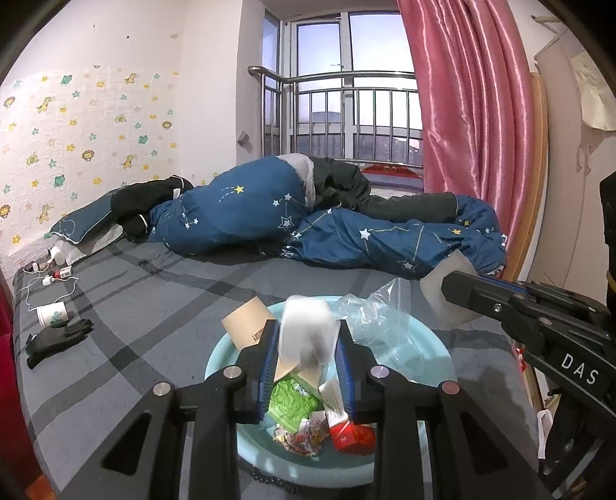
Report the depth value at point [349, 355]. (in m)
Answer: 0.091 metres, roughly.
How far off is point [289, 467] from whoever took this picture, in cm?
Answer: I'd estimate 12.7 centimetres.
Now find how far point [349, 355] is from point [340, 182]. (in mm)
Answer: Around 713 millimetres.
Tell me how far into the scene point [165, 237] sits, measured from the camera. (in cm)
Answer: Looks like 76.2 centimetres.
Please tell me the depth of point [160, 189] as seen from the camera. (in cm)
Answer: Somewhere near 94.8 centimetres.
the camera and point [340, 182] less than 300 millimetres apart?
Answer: no
